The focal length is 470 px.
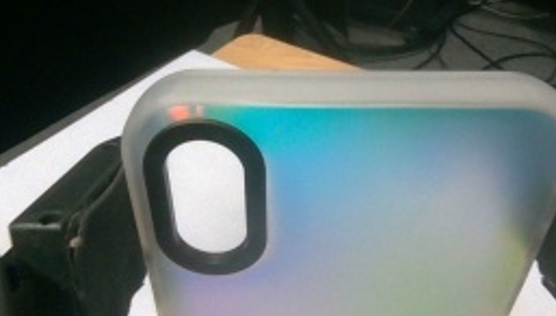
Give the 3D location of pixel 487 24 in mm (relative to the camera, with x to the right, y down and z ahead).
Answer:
(797, -506, 1736)

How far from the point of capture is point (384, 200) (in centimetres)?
7.3

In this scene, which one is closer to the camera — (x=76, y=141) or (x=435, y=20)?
(x=76, y=141)

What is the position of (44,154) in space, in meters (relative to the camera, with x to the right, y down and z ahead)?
(-0.231, -0.004, 0.469)

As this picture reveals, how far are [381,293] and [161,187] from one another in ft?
0.138

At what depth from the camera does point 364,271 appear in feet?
0.264

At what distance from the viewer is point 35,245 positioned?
0.065m

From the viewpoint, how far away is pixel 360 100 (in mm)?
65

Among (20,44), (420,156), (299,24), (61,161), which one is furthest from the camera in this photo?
(299,24)

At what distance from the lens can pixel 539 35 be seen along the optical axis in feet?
5.376

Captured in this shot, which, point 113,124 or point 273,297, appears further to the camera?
point 113,124

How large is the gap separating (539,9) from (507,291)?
203.6 centimetres

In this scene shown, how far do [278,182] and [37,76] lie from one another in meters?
1.133

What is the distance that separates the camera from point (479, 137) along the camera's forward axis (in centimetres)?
6.7

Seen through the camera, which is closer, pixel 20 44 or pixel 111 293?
pixel 111 293

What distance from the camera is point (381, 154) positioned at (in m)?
0.068

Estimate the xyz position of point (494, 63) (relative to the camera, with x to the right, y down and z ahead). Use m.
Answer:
(0.734, -0.320, 1.558)

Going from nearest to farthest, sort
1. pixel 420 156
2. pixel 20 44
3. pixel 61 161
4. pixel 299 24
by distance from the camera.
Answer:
pixel 420 156
pixel 61 161
pixel 20 44
pixel 299 24

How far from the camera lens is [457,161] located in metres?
0.069

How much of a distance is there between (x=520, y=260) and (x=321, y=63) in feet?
1.674

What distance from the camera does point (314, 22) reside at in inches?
60.44
